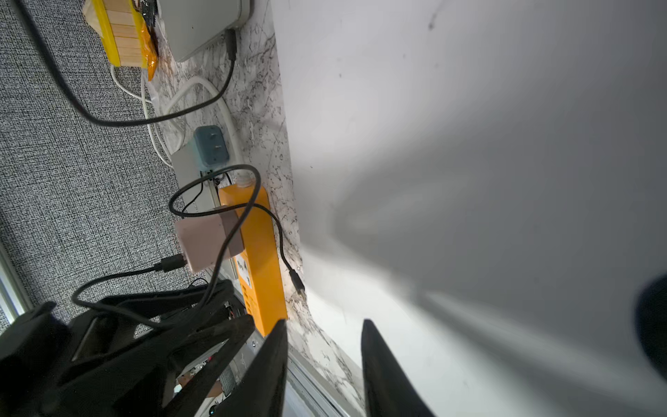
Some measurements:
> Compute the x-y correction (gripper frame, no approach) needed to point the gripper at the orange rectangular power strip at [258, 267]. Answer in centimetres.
Left: 6.9 cm and down: 6.9 cm.
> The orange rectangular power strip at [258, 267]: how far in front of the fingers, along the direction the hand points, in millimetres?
118 mm.
